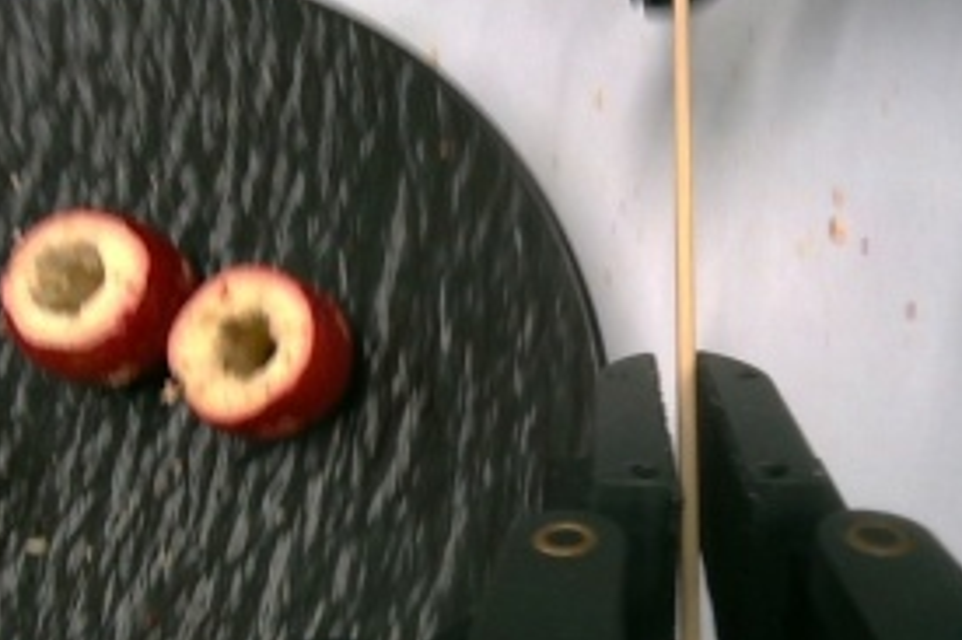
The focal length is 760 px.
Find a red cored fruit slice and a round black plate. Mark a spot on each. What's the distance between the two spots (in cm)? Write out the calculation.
Red cored fruit slice: pixel (96, 278), depth ≈ 13.6 cm
Round black plate: pixel (124, 550), depth ≈ 13.6 cm
Difference across the image ≈ 4.9 cm
Depth difference = 13.6 - 13.6 = 0.0 cm
Distance = sqrt(difference across the image^2 + depth difference^2) = sqrt(4.9^2 + 0.0^2) = 4.9 cm
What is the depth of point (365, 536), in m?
0.135
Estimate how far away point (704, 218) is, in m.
0.164
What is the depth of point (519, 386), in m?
0.135
